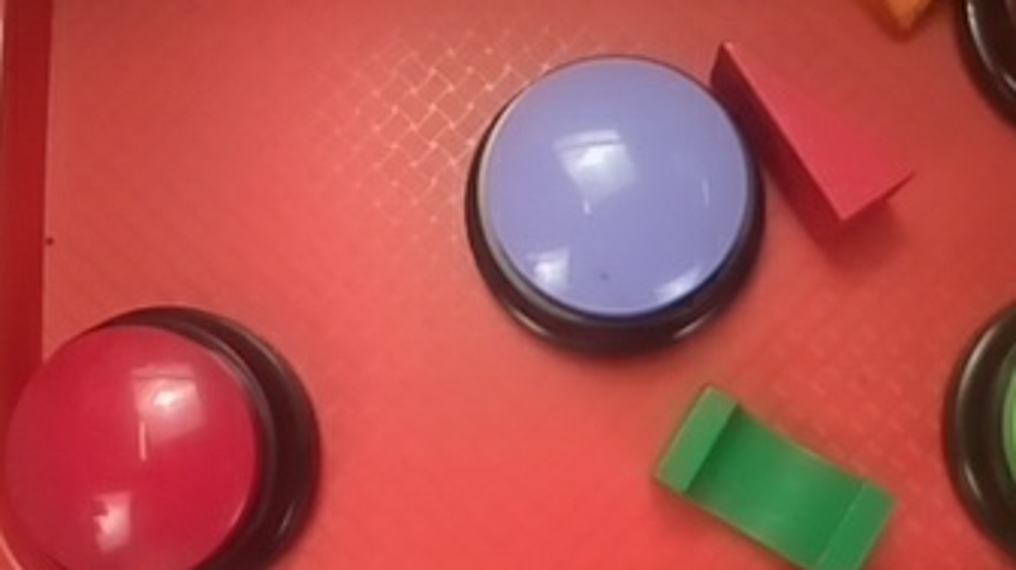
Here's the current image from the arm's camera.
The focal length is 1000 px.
How far from the camera would you say the purple button is?
(1) 149 mm
(2) 268 mm
(3) 482 mm
(2) 268 mm
Quick check: width of the purple button?
(1) 81 mm
(2) 39 mm
(1) 81 mm
What is the Euclidean distance between the tray at (251, 43) and the wedge at (812, 134)?
(1) 173 mm
(2) 662 mm
(3) 339 mm
(4) 1296 mm
(1) 173 mm
